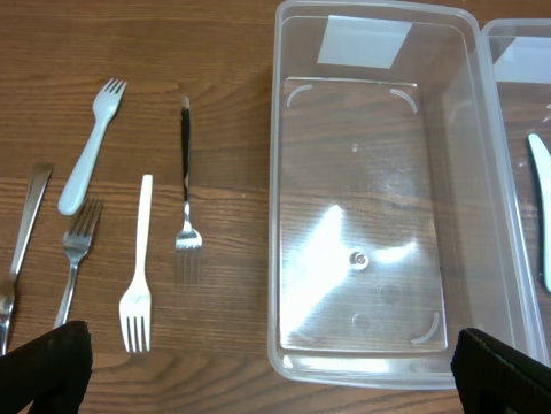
Report the depth value at the spot at pixel (85,124). Use cm. Format: JSON Answer: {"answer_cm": 39.1}
Report the depth value at the spot at pixel (331,71). Use cm. Format: JSON Answer: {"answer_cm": 41.6}
Report the depth value at the spot at pixel (409,208). Use cm. Format: JSON Answer: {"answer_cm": 38.3}
Report the depth value at the spot at pixel (369,312). Use cm. Format: JSON Answer: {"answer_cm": 34.9}
Report the depth value at the spot at pixel (335,270). Use cm. Format: JSON Answer: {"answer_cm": 36.0}
Report the depth value at the spot at pixel (482,189). Use cm. Format: JSON Answer: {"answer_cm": 31.2}
How far away from the viewer does the spot at pixel (367,349) sit? Use cm. Format: JSON Answer: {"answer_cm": 33.9}
What's the straight distance from the spot at pixel (369,312) over to the spot at pixel (335,270)? Use cm. Format: JSON Answer: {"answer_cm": 4.9}
